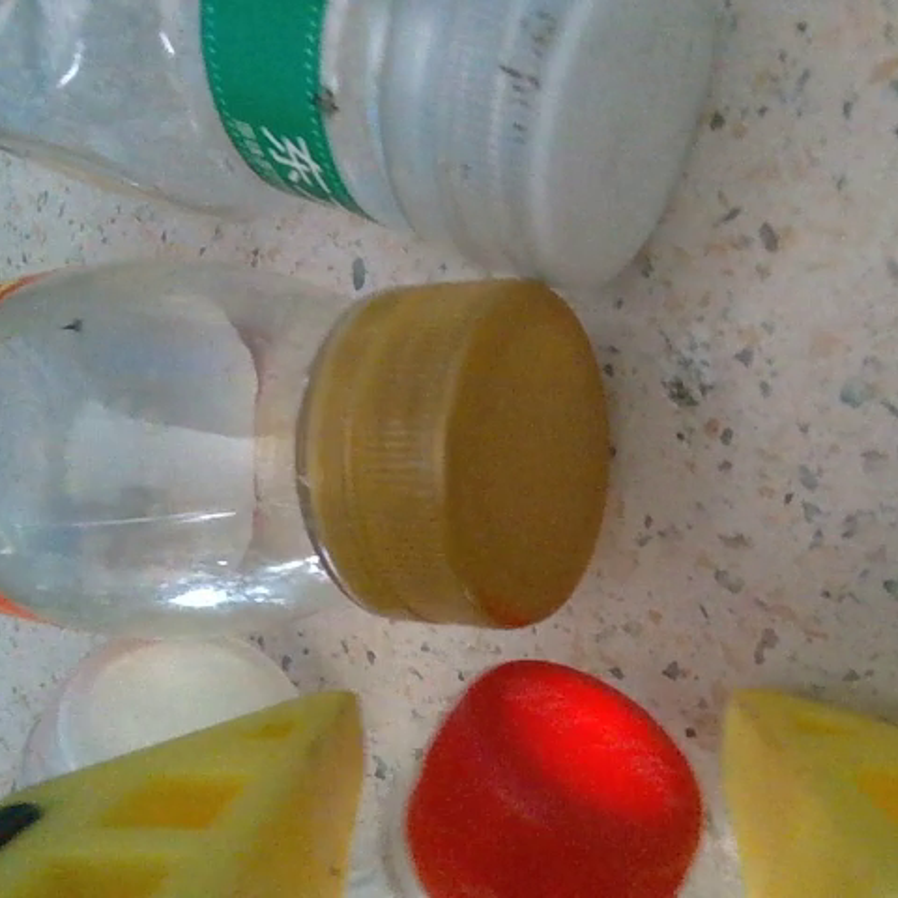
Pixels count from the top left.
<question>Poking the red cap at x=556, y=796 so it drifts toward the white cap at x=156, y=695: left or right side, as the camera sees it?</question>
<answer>right</answer>
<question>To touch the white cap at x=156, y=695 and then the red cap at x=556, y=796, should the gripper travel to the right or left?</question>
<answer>right</answer>
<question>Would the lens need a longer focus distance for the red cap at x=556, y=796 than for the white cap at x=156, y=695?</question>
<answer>no</answer>
